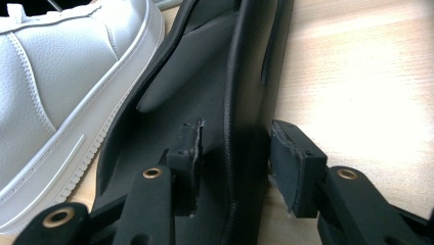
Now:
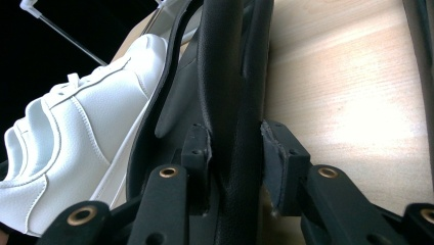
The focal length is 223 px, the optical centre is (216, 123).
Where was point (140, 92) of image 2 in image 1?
[109, 49]
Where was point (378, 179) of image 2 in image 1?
[395, 184]
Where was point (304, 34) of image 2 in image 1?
[312, 14]
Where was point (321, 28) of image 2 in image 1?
[333, 10]
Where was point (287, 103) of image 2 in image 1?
[287, 86]
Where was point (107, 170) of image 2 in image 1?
[51, 138]
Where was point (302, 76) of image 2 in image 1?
[307, 58]
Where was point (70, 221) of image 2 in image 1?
on the gripper
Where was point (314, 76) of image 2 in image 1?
[322, 60]
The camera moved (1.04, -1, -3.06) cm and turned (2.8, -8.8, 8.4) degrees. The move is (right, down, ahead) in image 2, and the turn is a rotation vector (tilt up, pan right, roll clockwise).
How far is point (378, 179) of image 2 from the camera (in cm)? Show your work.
Match in image 1: (395, 184)
Lens distortion: small
With the camera's turn undone = (395, 184) rotated by (-2.8, 8.8, -8.4) degrees = (473, 172)
Disparity in x = 473 - 378 = 95 px
Pixels from centre = 473 - 216 = 257 px
Depth = (focal length * move right - pixels from centre * move ahead) / disparity = (223 * 1.04 - 257 * (-3.06)) / 95 = (231.92 - (-786.42)) / 95 = 1018.34 / 95 = 10.7 cm
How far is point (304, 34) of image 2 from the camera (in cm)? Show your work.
Match in image 1: (312, 14)
Lens distortion: small
With the camera's turn undone = (312, 14) rotated by (-2.8, 8.8, -8.4) degrees = (335, 4)
Disparity in x = 335 - 304 = 31 px
Pixels from centre = 335 - 216 = 119 px
Depth = (focal length * move right - pixels from centre * move ahead) / disparity = (223 * 1.04 - 119 * (-3.06)) / 31 = (231.92 - (-364.14)) / 31 = 596.06 / 31 = 19.2 cm
